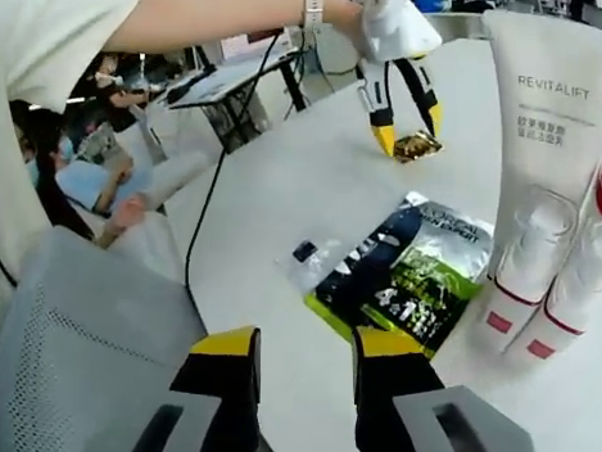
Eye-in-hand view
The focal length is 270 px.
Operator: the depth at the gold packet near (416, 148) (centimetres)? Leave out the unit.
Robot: 33.1
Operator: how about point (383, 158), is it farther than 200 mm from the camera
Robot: yes
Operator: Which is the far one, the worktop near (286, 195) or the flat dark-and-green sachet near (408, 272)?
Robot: worktop
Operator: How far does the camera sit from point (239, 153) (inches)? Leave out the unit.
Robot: 20.6
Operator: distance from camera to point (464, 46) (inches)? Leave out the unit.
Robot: 25.9
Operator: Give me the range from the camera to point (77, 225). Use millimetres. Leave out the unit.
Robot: 552
